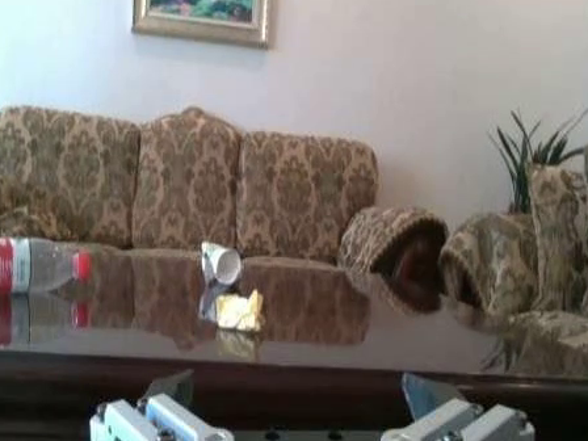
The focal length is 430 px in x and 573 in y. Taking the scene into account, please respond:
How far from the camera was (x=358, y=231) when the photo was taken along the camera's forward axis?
6.889 ft

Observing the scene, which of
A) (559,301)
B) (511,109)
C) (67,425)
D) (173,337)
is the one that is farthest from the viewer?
(511,109)

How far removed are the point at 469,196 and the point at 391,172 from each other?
1.709 ft

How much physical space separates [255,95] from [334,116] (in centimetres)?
49.7

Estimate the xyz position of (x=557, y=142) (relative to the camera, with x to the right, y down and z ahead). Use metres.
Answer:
(1.471, -0.325, 2.464)

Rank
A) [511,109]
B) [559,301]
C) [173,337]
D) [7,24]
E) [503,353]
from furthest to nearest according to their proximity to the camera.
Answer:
1. [511,109]
2. [7,24]
3. [559,301]
4. [503,353]
5. [173,337]

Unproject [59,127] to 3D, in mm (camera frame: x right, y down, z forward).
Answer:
(-1238, -368, 2208)

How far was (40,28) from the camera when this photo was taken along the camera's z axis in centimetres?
246.6

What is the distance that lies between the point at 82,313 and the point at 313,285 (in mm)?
495

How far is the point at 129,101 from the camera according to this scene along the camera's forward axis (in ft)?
8.317

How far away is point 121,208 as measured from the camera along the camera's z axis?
2202mm

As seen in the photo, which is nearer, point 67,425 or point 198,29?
point 67,425

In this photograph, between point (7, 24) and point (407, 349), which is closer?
point (407, 349)

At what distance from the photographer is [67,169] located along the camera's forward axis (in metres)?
2.173

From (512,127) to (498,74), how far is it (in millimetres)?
275

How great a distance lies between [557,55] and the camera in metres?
2.855

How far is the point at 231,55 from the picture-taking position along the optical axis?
8.577 feet

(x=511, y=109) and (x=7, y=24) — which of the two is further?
(x=511, y=109)

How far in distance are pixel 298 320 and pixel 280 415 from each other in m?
0.177

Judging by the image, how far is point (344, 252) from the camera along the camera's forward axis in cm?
215.8

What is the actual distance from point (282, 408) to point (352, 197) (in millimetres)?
1925

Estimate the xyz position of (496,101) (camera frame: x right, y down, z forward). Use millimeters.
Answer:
(1297, -569, 2814)

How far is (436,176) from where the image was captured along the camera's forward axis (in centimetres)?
276.6
